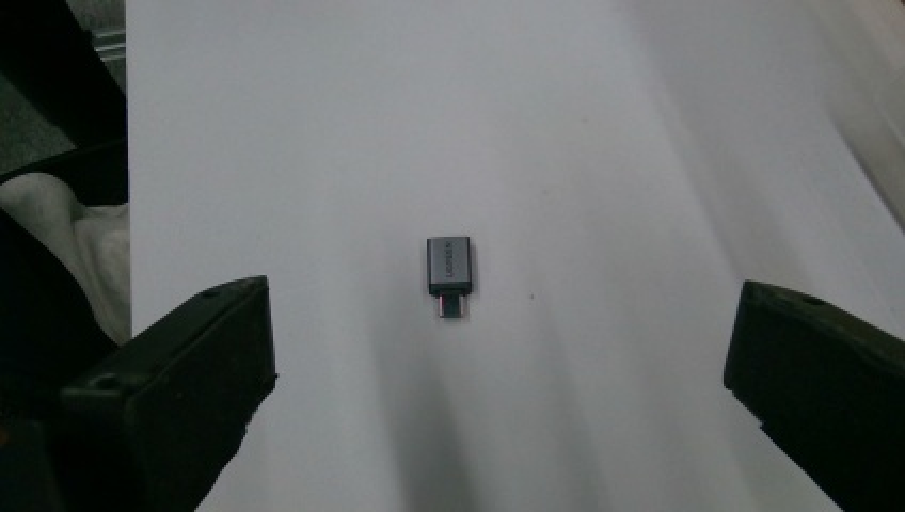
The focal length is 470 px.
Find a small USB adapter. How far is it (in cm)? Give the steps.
Position in the image: (451, 248)
Edge pixels: (449, 237), (449, 316)
Apparent span = 316 - 237 = 79 px
True span: about 2.6 cm
Distance from the camera = focal length * true span / apparent span = 470 * 2.6 / 79 = 15.5 cm
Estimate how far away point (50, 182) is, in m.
0.289
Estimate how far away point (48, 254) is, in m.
0.229
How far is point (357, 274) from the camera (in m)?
0.159
